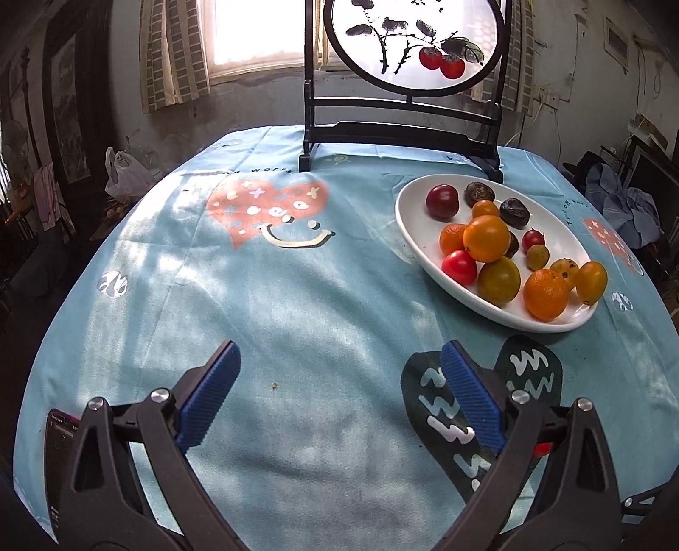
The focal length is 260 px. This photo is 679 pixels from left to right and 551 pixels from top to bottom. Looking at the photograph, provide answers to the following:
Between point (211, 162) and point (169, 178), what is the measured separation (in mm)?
85

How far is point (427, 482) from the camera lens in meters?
0.110

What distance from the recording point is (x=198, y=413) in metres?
0.069

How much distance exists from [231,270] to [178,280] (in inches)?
2.19

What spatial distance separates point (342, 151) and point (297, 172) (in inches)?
4.63

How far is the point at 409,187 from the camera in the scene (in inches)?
11.13

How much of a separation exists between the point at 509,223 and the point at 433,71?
279 millimetres

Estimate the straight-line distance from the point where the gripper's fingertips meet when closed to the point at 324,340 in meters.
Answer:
0.055

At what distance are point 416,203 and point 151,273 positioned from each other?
0.986ft

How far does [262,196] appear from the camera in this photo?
0.313 metres

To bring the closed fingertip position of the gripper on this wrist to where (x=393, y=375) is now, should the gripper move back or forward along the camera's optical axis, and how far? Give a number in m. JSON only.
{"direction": "forward", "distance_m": 0.032}

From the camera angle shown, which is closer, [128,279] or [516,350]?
[516,350]

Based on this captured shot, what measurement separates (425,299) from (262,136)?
1.713 ft

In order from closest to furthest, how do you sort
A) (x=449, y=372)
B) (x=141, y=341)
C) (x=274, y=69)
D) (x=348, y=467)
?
(x=449, y=372)
(x=348, y=467)
(x=141, y=341)
(x=274, y=69)

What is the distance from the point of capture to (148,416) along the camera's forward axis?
0.176ft

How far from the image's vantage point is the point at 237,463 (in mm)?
117

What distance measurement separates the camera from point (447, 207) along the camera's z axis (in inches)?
10.58

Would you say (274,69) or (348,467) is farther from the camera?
(274,69)

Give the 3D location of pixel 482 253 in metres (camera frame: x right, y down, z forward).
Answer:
(0.110, -0.012, 0.179)

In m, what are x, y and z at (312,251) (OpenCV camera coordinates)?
(-0.026, -0.016, 0.247)

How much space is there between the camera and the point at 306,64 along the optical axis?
328mm

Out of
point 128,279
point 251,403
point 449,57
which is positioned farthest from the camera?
point 449,57

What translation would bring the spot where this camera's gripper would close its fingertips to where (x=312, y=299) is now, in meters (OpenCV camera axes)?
(-0.021, -0.010, 0.077)

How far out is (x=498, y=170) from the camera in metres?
0.384

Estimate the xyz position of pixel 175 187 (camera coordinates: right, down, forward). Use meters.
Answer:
(-0.255, -0.127, 0.332)

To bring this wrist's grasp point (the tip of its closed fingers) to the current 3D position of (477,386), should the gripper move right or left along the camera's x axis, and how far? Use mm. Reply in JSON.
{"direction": "right", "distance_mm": 48}

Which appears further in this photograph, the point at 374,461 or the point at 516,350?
the point at 516,350
